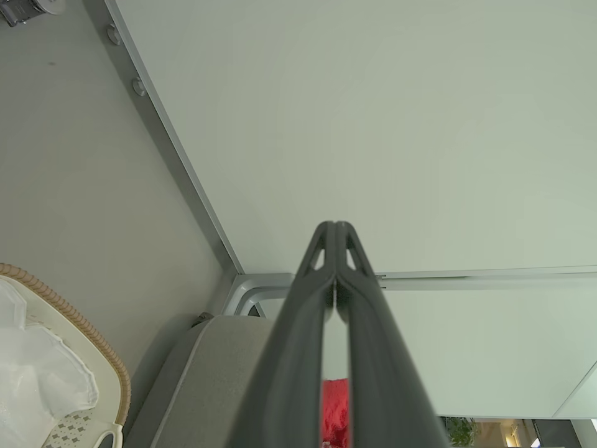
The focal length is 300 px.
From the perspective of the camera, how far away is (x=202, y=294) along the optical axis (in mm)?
878

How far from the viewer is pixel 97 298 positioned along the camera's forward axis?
0.57 metres

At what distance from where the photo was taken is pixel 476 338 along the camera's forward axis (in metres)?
0.91

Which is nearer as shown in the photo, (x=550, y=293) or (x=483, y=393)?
(x=550, y=293)

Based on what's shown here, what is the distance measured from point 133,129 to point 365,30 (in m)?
0.54

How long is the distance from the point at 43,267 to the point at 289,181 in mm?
474

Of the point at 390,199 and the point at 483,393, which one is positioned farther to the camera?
the point at 483,393

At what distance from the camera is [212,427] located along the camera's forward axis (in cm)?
53.5

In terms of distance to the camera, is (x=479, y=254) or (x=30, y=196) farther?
(x=479, y=254)

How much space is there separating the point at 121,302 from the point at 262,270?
374mm

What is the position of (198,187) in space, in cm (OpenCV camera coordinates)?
(-24.0, -8.8, 76.2)

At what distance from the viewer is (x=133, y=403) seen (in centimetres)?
61.0

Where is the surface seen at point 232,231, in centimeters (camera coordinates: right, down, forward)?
(-17.4, 2.1, 82.8)

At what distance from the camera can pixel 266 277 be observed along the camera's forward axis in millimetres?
910

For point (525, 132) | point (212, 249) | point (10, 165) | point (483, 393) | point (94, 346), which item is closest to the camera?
point (94, 346)

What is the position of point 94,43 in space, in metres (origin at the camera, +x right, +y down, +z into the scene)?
(-0.404, -0.359, 0.624)

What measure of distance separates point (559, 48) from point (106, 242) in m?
0.89

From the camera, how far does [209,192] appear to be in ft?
2.52

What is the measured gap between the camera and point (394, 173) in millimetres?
656

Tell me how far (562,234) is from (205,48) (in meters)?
0.88

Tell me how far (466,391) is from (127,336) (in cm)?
121.9

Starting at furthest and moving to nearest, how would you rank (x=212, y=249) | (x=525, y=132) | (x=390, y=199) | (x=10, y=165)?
(x=212, y=249), (x=390, y=199), (x=525, y=132), (x=10, y=165)

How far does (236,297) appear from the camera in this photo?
3.137ft
